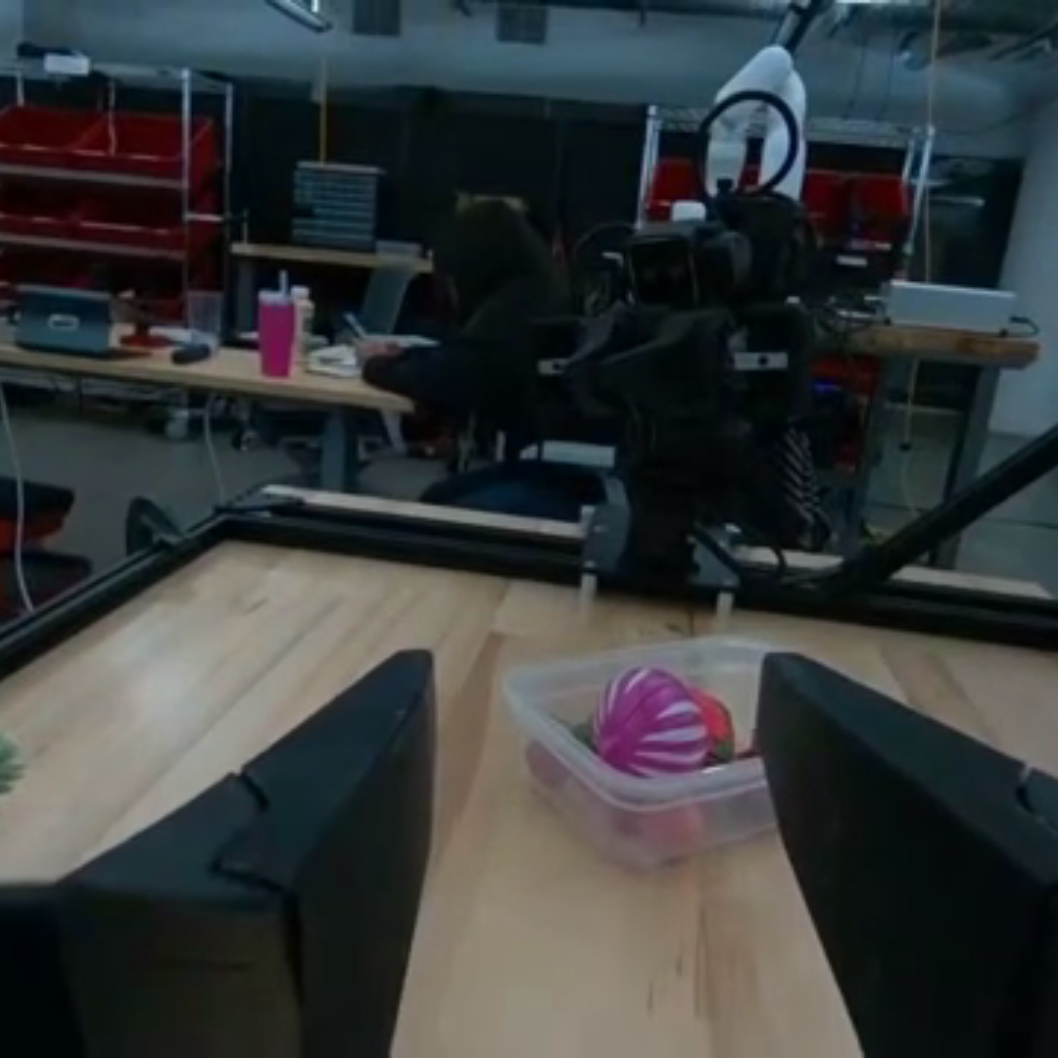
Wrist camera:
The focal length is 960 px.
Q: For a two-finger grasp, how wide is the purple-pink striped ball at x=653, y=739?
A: 0.047 m.
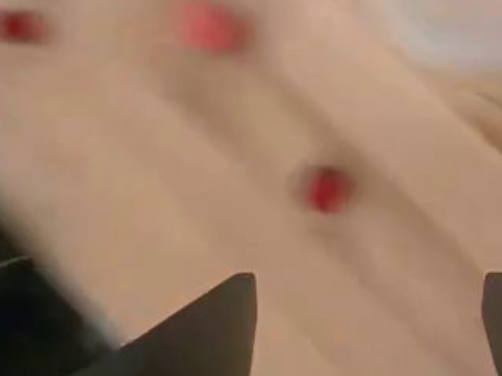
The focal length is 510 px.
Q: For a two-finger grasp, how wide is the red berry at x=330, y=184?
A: 0.022 m.
